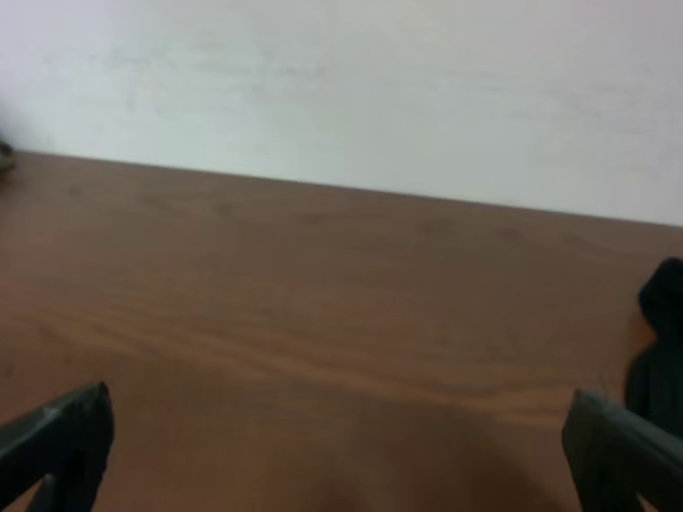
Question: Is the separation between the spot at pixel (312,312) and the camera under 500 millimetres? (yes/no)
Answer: Yes

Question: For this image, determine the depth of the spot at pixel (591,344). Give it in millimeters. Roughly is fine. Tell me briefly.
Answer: Around 371 millimetres.

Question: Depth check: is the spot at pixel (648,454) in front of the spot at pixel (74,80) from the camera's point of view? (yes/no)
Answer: Yes

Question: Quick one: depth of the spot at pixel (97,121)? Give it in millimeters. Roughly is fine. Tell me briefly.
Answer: That's 644 millimetres.

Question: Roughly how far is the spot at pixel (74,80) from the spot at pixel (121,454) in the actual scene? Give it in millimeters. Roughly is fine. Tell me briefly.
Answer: My estimate is 550 millimetres.

